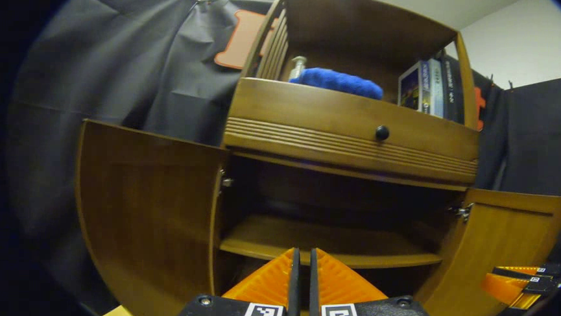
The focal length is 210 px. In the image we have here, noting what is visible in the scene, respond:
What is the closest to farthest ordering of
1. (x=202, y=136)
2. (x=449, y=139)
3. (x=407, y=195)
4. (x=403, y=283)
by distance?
1. (x=449, y=139)
2. (x=403, y=283)
3. (x=407, y=195)
4. (x=202, y=136)

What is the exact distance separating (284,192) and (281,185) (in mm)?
29

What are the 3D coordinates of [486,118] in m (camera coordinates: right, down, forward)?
(1.017, -0.223, 0.635)

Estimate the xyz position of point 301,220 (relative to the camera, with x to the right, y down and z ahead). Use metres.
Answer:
(0.063, 0.233, 0.646)

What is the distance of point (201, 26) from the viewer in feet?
2.316

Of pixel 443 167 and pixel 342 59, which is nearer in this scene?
pixel 443 167

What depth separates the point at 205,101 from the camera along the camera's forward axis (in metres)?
0.701

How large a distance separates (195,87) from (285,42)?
396mm

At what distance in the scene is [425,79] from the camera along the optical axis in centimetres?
45.2

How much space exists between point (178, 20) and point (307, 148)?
873 millimetres

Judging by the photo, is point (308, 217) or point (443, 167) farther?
point (308, 217)

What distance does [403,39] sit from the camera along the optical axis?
0.502 metres

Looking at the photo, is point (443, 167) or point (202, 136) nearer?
point (443, 167)

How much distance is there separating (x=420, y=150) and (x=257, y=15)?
93.8cm

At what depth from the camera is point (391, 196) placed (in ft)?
2.043

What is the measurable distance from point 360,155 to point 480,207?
28.6cm

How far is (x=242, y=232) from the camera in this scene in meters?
0.480

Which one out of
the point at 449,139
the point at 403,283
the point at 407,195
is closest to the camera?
the point at 449,139

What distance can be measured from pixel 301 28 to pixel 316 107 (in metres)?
0.516

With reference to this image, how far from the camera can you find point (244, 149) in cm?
35.9

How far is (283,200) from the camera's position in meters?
0.692

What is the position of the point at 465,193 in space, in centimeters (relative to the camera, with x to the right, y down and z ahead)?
(39.4, 9.2, 30.9)

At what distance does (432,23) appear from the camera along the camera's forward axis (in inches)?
14.37
